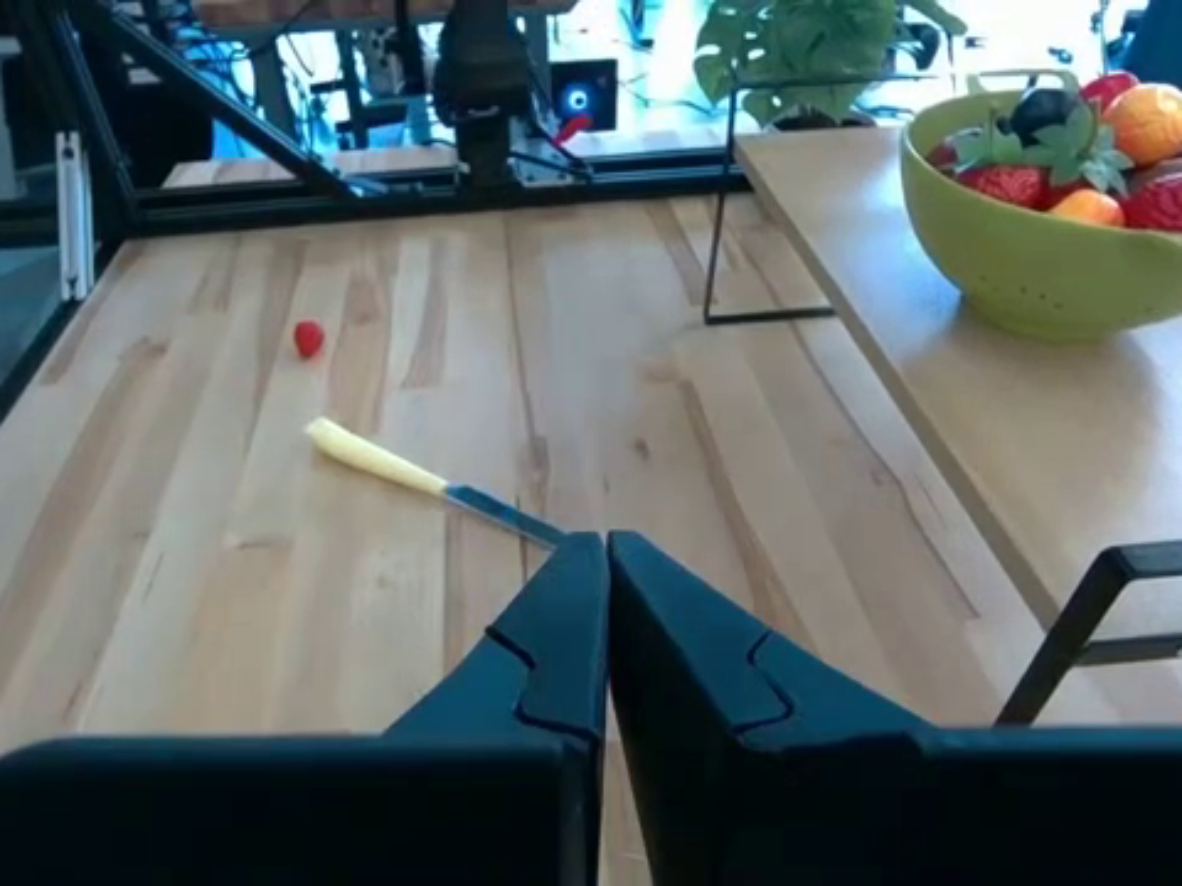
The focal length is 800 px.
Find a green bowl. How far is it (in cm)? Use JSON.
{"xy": [1057, 279], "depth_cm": 28.8}
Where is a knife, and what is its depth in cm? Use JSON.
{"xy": [345, 446], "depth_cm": 51.3}
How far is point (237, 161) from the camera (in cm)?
87.2
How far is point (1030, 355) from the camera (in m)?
0.34
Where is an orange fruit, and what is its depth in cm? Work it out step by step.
Pixel: (1151, 114)
Edges: (1135, 86), (1170, 157)
Apparent span = √((1170 − 1135)² + (157 − 86)²) = 79 px
Real span ≈ 2.9 cm
Distance = focal length × real span ÷ apparent span = 800 × 2.9 ÷ 79 = 29.4 cm
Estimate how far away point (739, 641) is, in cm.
7.4
